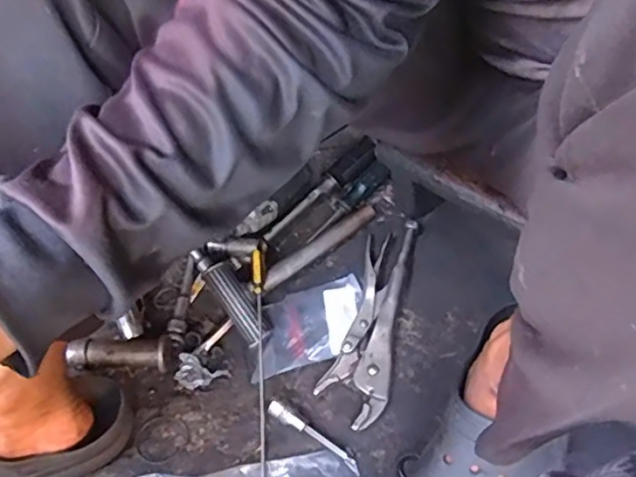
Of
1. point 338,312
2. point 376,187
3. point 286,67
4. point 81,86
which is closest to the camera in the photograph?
point 286,67

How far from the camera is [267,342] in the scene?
25.86 inches

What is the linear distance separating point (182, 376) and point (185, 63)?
0.431 metres

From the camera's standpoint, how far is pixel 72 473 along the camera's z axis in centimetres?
56.2

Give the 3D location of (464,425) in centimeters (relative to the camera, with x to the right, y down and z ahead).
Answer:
(12.0, 15.4, 50.0)

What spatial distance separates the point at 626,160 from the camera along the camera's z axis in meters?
0.169

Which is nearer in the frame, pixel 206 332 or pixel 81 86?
pixel 81 86

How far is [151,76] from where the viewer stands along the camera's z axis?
0.920 feet

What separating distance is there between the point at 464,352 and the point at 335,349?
13.5 centimetres

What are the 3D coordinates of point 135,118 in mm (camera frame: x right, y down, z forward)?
(-81, -53, 270)

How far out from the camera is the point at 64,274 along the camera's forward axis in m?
0.237

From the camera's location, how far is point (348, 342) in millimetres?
629

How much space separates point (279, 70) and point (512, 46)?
0.197m

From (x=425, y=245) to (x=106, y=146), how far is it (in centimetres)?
50.6

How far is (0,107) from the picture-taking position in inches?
16.48

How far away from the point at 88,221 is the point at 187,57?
98mm

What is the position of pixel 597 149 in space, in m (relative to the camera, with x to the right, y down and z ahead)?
(0.084, -0.027, 0.183)

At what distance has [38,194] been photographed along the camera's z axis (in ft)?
0.771

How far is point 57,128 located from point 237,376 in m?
0.334

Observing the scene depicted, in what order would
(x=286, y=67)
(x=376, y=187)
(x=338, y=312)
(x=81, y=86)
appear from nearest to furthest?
(x=286, y=67), (x=81, y=86), (x=338, y=312), (x=376, y=187)

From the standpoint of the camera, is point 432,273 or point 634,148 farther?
point 432,273

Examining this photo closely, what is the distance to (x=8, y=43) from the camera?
395mm

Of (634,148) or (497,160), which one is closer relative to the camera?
(634,148)
